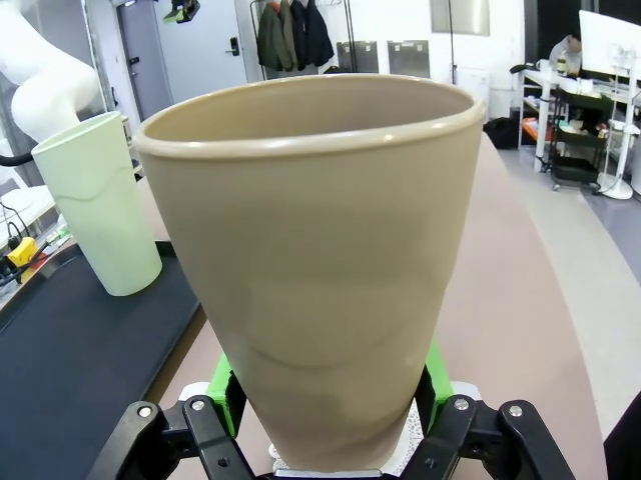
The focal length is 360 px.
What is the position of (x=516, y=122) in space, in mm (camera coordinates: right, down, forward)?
(1676, -1133, 2680)

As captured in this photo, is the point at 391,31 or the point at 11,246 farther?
the point at 391,31

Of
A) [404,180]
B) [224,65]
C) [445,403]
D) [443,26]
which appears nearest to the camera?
[404,180]

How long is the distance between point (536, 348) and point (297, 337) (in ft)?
0.675

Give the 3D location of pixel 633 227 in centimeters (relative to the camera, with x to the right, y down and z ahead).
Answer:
(192.3, -16.2, 164.0)

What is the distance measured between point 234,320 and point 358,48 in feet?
12.906

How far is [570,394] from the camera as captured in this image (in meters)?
0.175

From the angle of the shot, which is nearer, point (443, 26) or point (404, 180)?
point (404, 180)

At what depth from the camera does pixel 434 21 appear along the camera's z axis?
3000 mm

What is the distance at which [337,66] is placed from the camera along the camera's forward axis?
3.438 m

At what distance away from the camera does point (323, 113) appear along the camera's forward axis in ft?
0.376

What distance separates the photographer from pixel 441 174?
6.4 cm

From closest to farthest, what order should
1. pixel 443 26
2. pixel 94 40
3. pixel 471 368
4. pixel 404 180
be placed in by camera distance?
pixel 404 180, pixel 471 368, pixel 94 40, pixel 443 26

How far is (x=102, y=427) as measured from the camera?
19.3cm

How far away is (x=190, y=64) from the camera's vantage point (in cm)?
347.0

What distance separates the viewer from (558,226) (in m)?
1.748

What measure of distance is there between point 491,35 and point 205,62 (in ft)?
9.960

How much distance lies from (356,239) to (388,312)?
2.1 cm

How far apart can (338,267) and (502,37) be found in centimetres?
407.0

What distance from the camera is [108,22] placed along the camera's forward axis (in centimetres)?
347.2

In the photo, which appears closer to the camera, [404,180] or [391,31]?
[404,180]

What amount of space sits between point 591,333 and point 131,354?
5.035 feet

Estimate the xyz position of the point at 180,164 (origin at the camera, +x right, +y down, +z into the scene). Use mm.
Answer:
(-25, -16, 61)
